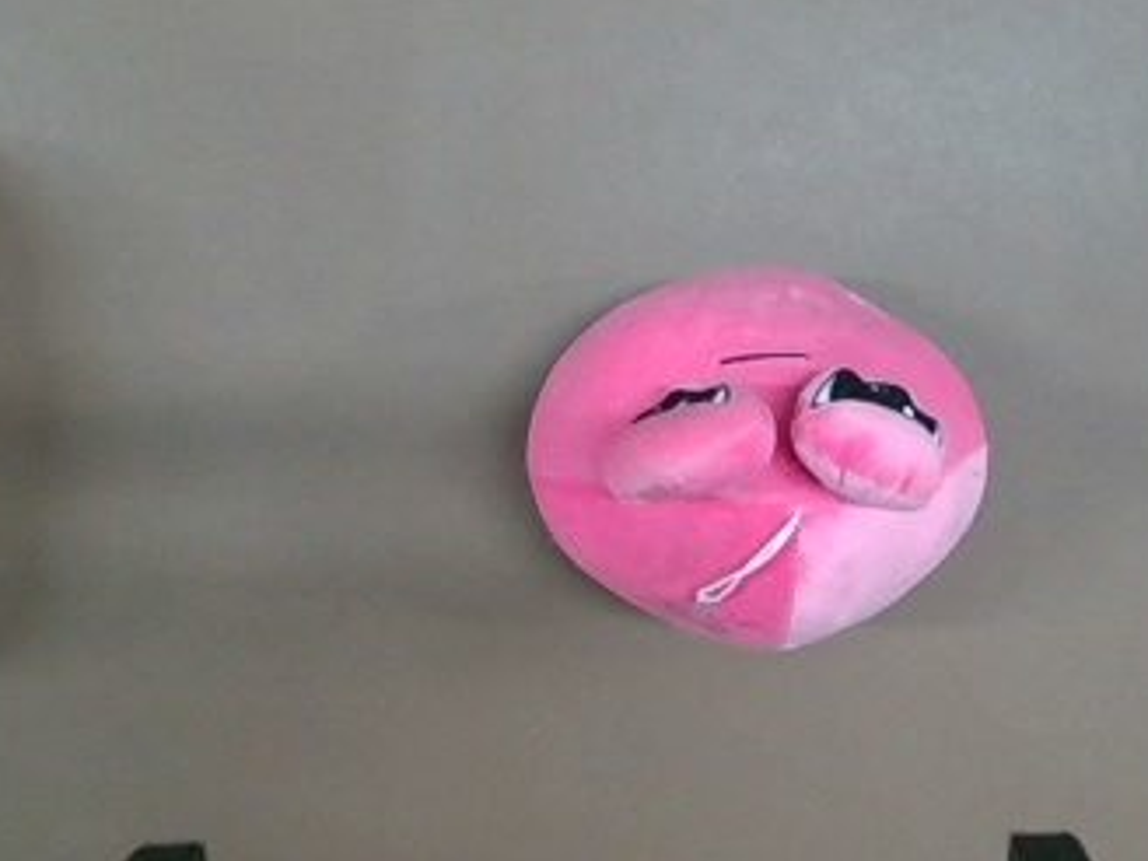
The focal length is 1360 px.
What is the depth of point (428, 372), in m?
0.633
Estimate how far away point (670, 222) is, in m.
0.626
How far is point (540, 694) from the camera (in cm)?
64.9
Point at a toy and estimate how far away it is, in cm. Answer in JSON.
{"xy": [757, 453], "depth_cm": 45.3}
